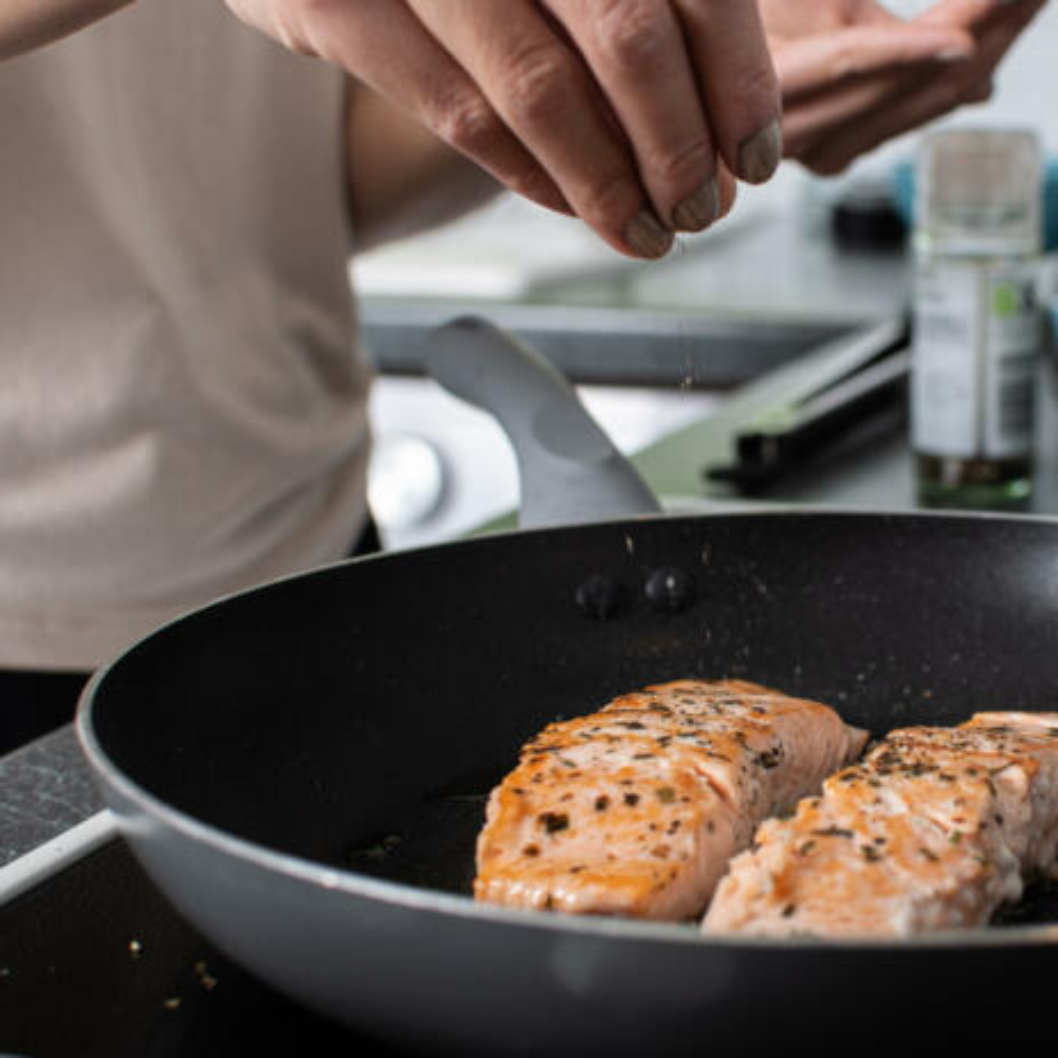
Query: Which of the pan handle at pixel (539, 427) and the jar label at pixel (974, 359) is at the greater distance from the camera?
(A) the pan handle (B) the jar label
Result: (B)
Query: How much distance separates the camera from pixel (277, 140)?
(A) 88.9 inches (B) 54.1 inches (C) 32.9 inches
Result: (C)
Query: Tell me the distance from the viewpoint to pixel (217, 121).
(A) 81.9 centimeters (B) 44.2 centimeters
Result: (A)
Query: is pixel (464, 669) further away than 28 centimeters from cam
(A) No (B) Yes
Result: (B)
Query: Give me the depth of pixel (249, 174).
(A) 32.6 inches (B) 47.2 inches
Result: (A)
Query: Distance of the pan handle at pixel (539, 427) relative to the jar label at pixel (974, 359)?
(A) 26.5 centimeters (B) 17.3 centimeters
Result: (B)
